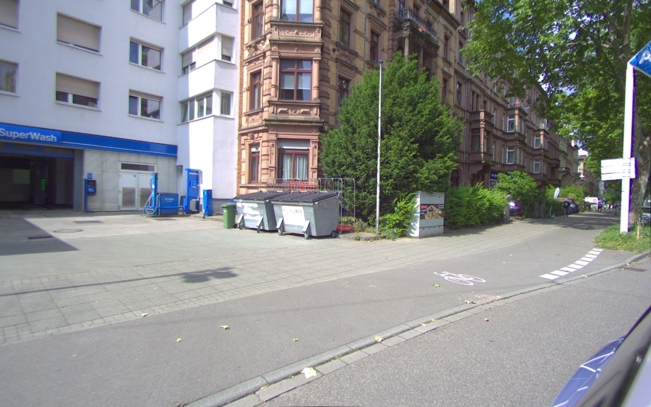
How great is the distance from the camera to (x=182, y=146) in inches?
791

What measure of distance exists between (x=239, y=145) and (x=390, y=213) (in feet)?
33.2

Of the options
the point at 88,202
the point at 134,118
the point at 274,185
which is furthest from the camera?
the point at 134,118

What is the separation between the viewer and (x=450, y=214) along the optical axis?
14109 millimetres

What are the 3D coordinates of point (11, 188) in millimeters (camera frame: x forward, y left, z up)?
(22521, 20712, 740)

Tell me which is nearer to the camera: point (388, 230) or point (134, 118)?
point (388, 230)

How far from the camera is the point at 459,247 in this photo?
1006cm

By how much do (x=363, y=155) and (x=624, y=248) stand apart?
9117 mm

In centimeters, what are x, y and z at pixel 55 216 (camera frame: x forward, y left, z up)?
(1496, 1179, -74)

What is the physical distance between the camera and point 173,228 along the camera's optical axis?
1256 centimetres

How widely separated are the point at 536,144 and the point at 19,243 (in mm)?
60698

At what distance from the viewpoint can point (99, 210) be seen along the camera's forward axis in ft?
58.7

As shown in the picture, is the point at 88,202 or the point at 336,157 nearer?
the point at 336,157

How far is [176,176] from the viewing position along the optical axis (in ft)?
68.2

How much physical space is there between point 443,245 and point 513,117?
37.6 meters

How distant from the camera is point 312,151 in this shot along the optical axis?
1565 centimetres

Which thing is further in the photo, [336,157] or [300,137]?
[300,137]

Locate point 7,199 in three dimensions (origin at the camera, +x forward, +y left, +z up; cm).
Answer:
(2240, 2086, -1)

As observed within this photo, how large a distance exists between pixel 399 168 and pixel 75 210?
16.7 metres

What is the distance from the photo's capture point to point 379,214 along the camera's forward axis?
38.7ft

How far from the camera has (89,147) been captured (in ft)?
56.7

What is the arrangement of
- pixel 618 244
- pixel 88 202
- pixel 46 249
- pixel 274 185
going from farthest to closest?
pixel 88 202
pixel 274 185
pixel 618 244
pixel 46 249

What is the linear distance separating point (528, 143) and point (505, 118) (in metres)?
11.6
